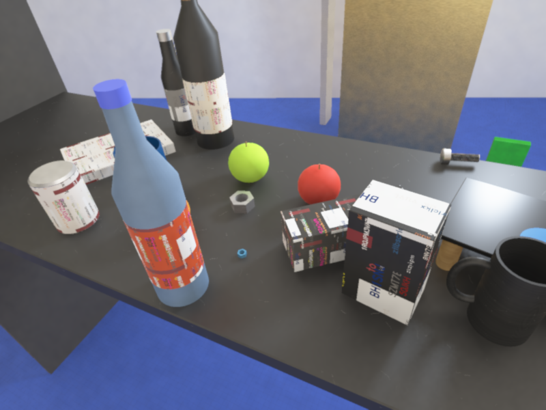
foreground pick, the surface at x=54, y=346 vs the box at x=391, y=248: The box at x=391, y=248
depth at the nut at x=241, y=199: 66 cm
the can at x=64, y=197 distance from lens: 59 cm
closer to camera (the surface at x=317, y=251 vs the surface at x=431, y=199): The surface at x=431, y=199
